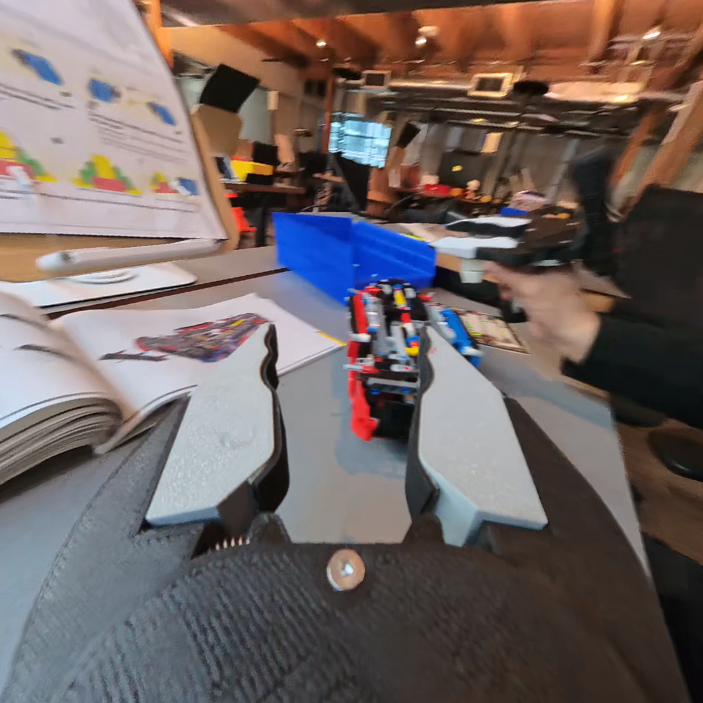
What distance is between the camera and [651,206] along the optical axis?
1100 millimetres

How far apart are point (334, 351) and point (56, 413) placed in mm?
261

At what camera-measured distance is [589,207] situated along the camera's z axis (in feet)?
0.972

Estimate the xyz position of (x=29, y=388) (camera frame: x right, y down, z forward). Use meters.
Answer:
(-0.193, 0.022, 0.182)

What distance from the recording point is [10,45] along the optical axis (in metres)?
0.314

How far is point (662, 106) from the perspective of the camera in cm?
495.2

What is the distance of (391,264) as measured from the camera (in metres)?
0.679

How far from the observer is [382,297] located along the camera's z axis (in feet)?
1.256

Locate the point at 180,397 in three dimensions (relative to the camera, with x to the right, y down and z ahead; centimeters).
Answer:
(-14.4, 3.8, 25.7)

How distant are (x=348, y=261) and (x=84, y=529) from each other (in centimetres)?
46.2

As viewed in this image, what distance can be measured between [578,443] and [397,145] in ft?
12.239

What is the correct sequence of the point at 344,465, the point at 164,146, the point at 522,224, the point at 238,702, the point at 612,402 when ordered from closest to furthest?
the point at 238,702 < the point at 344,465 < the point at 522,224 < the point at 164,146 < the point at 612,402

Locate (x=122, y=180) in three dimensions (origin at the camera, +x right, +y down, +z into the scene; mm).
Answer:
(-285, -214, 382)

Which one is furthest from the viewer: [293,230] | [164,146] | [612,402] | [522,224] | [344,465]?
[612,402]

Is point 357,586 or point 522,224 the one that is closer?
point 357,586

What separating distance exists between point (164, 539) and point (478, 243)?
39.2 centimetres

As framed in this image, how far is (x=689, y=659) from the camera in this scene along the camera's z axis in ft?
0.660

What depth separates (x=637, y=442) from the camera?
1427mm

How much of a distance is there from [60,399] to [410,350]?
25.2cm

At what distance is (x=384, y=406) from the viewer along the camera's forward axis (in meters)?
0.219

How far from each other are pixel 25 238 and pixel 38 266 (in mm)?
27

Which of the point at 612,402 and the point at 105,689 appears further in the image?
the point at 612,402

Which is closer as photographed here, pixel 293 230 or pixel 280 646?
pixel 280 646
